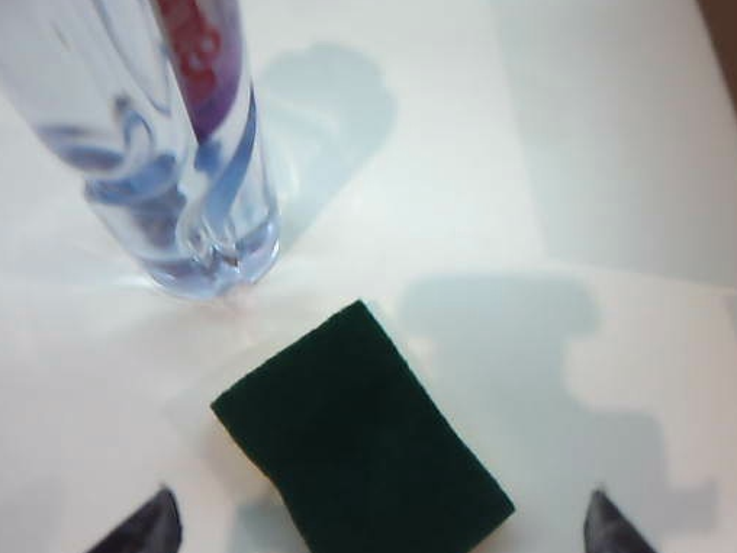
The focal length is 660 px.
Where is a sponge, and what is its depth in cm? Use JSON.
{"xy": [363, 450], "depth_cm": 24.7}
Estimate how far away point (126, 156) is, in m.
0.177
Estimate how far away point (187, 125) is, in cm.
17.0
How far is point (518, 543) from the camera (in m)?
0.270
